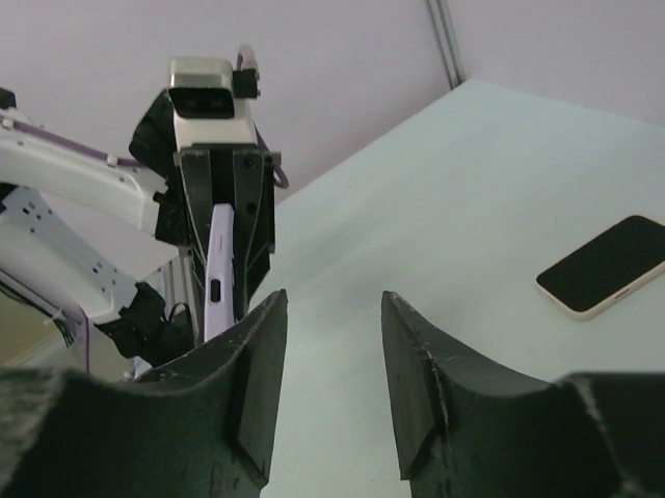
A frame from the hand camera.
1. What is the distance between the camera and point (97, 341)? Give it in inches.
32.2 in
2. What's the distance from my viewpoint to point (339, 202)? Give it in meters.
0.774 m
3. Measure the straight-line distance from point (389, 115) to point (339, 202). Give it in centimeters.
27.9 cm
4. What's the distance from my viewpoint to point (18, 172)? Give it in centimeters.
39.1 cm
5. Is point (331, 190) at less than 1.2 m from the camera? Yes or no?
Yes
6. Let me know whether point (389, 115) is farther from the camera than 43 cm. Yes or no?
Yes
